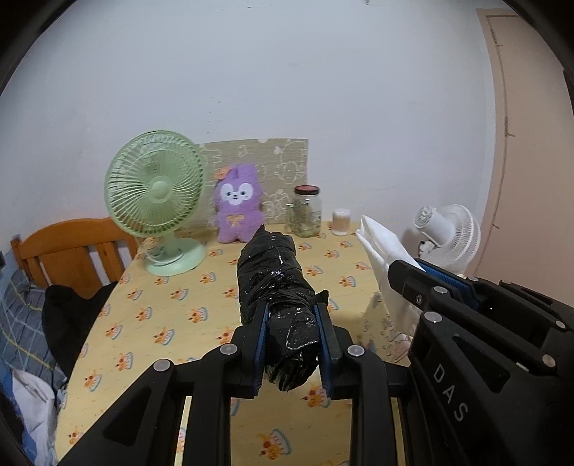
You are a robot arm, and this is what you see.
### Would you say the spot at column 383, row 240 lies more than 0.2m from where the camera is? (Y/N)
N

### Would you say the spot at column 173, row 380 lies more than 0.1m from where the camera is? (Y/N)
N

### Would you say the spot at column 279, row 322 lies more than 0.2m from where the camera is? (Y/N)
N

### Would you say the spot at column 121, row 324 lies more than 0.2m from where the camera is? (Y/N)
Y

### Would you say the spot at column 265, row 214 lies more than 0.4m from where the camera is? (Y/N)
Y

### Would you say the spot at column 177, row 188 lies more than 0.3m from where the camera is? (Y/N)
Y

